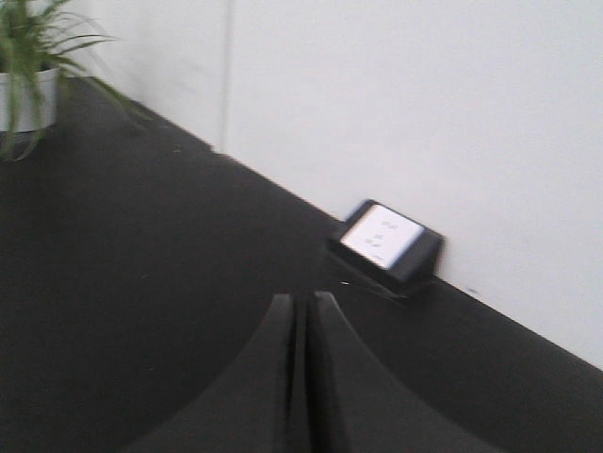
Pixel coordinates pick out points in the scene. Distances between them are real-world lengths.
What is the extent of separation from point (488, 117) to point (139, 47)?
37.38 inches

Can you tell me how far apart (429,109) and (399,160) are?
91 millimetres

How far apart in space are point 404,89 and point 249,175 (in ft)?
1.30

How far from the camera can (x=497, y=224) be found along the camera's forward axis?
60.2 cm

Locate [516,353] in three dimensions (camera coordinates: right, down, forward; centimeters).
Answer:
(25.4, 17.2, 56.2)

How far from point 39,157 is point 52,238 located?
0.31 metres

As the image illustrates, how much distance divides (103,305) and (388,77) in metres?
0.48

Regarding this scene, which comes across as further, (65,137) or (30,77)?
(65,137)

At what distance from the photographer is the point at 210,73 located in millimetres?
991

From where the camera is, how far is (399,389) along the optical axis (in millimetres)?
78

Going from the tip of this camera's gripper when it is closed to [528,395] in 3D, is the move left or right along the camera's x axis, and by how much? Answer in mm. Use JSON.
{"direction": "right", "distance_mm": 240}

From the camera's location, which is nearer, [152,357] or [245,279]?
[152,357]

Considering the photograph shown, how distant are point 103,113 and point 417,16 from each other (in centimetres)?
84.8

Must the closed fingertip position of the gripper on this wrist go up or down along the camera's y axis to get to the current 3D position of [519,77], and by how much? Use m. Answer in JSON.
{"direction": "up", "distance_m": 0.182}

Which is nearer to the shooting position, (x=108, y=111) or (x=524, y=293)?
(x=524, y=293)

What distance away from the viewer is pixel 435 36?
0.60 meters

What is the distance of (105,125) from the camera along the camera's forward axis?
1082 millimetres

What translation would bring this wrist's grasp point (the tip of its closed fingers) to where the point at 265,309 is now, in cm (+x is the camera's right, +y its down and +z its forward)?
(-5.1, 9.4, 46.2)

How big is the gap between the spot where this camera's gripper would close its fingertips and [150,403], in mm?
386

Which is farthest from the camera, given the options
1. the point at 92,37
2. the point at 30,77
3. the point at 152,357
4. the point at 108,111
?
the point at 92,37

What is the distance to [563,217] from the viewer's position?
21.25 inches

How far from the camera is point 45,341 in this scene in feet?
1.62

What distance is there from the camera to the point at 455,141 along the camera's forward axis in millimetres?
615

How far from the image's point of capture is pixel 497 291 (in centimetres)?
62.6

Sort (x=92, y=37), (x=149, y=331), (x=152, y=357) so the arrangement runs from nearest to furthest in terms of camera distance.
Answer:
1. (x=152, y=357)
2. (x=149, y=331)
3. (x=92, y=37)

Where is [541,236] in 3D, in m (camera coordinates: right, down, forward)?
(0.285, 0.031, 0.565)

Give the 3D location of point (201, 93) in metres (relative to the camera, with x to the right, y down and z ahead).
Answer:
(-0.235, -0.263, 1.038)
